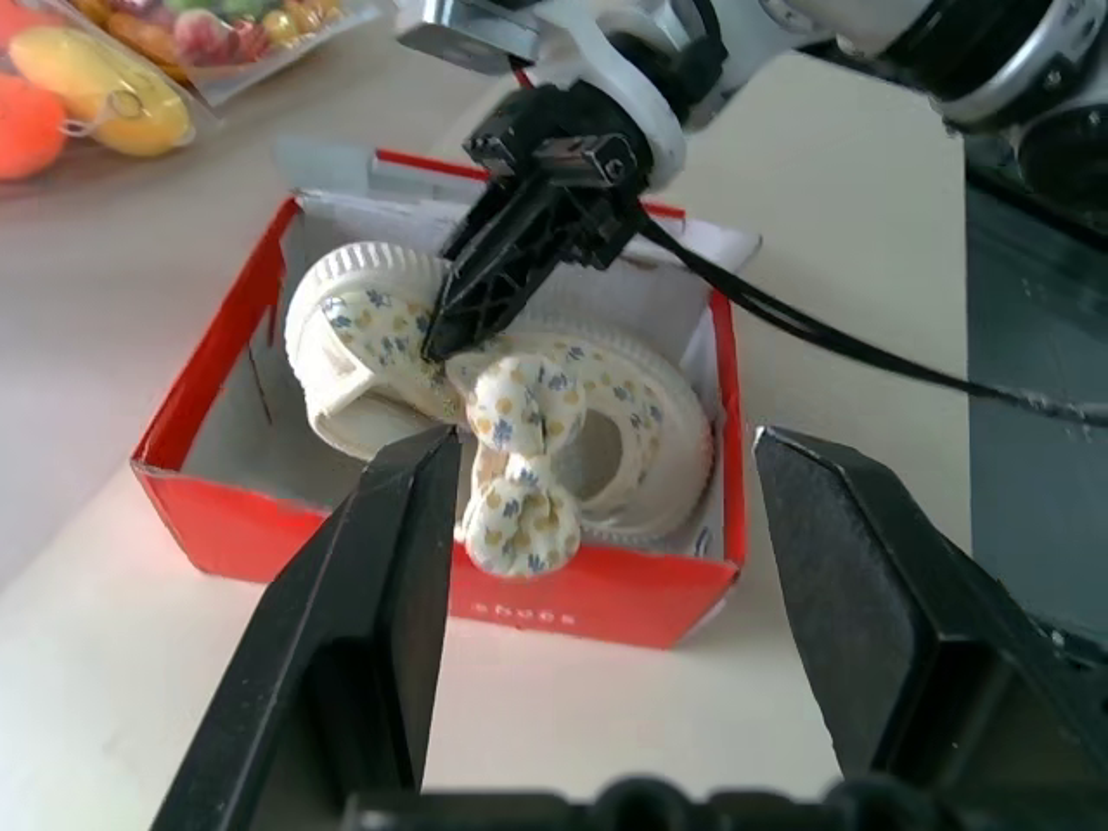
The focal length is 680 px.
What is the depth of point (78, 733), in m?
0.207
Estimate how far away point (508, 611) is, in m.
0.235
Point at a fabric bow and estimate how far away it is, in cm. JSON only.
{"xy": [525, 407], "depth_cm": 19.2}
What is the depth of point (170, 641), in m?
0.224
